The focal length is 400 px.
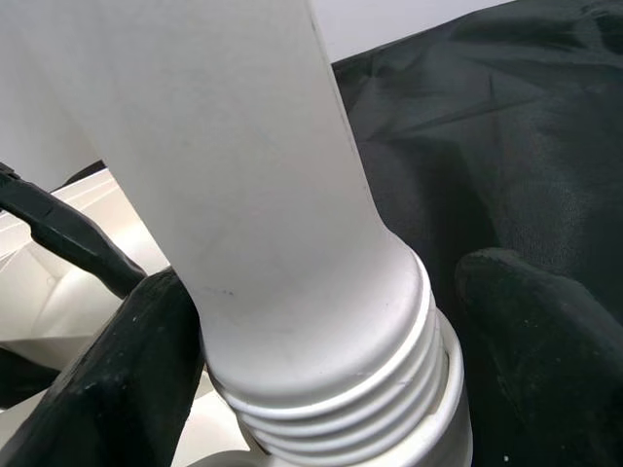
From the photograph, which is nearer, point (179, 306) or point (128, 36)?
point (128, 36)

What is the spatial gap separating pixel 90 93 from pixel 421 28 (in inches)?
17.87

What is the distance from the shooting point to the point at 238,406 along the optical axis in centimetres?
7.3

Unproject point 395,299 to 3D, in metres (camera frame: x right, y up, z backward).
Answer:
(0.015, -0.013, -0.071)

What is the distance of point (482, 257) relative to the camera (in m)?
0.083

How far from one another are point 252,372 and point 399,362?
26mm

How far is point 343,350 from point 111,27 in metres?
0.058

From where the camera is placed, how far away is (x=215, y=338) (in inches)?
2.95

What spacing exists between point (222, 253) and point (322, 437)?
0.038 metres

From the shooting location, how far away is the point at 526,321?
0.068 meters

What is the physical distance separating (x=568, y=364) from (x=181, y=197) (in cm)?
6.4

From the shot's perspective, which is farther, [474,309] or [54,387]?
[474,309]

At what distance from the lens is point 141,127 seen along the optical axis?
0.056 m

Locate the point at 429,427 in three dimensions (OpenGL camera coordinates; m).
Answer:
(0.022, -0.037, -0.072)

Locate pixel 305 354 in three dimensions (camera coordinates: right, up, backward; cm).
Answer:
(-0.1, -2.1, -6.7)

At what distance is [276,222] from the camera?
60 mm

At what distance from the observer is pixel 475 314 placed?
8.3 cm

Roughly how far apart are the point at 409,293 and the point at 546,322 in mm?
22

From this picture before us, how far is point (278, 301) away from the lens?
0.066m

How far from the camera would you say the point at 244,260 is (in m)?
0.063
